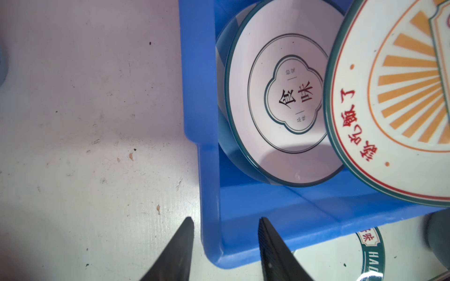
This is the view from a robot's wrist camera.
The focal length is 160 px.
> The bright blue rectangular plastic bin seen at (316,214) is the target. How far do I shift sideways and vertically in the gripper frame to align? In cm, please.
8.1 cm right, then 3.1 cm down
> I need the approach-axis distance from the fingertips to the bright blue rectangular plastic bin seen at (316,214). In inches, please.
1.3 in
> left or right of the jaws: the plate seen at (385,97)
right
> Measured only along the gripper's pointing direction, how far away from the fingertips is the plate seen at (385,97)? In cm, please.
6.3 cm
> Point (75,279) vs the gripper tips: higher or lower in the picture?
lower
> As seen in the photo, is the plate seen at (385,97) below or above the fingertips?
above
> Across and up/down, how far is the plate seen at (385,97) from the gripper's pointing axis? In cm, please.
12.9 cm right, then 5.8 cm up
